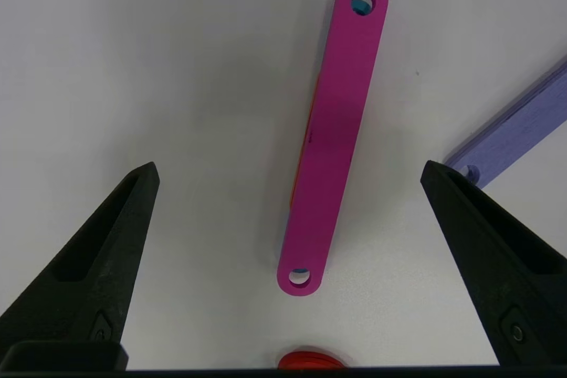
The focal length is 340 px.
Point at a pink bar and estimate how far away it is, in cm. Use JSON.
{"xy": [331, 146], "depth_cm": 13.5}
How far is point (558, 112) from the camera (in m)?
0.14
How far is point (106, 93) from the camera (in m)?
0.14
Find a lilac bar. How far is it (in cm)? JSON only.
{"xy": [527, 121], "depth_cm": 14.5}
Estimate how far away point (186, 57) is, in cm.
14.0
